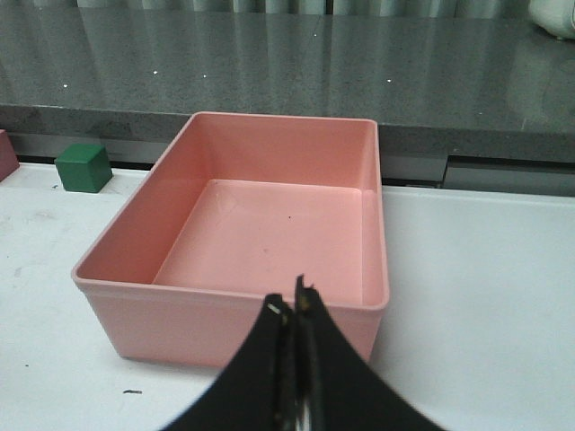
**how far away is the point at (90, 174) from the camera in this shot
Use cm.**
59.2 cm

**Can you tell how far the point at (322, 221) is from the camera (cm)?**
54.7 cm

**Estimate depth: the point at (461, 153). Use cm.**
57.0 cm

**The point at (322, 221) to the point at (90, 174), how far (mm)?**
314 mm

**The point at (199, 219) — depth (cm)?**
54.9 cm

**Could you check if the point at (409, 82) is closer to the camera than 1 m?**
yes

